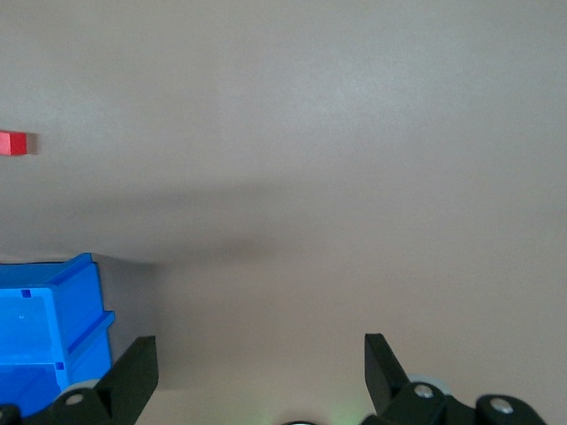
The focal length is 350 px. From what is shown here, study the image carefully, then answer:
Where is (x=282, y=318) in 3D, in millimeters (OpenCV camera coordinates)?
(-2, 196, 648)

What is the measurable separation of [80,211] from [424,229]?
0.60 meters

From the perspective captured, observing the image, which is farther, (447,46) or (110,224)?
(110,224)

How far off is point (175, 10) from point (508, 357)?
2.725 feet

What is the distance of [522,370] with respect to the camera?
653 millimetres

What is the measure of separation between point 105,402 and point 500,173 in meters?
0.63

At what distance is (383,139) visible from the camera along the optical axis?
0.57 metres

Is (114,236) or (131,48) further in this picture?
(114,236)

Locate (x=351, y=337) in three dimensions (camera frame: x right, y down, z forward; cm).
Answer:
(12.7, 23.3, 65.1)

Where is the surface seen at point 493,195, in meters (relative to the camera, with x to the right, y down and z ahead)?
(0.350, -0.028, 0.583)

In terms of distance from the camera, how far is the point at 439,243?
0.60 meters

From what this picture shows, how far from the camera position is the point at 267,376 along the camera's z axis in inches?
26.63

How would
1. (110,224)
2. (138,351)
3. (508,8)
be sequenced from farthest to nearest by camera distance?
(110,224) → (508,8) → (138,351)

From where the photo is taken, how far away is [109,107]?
0.58m

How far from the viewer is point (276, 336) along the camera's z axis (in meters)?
0.66

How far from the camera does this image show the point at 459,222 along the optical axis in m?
0.60

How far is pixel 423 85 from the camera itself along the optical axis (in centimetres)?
55.0

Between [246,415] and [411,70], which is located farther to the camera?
[246,415]

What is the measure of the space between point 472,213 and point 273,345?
424mm

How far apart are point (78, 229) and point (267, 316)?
37.5cm

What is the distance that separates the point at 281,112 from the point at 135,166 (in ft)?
0.86

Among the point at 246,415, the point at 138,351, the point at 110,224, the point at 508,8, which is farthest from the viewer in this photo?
the point at 246,415

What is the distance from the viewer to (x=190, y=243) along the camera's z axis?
24.56 inches
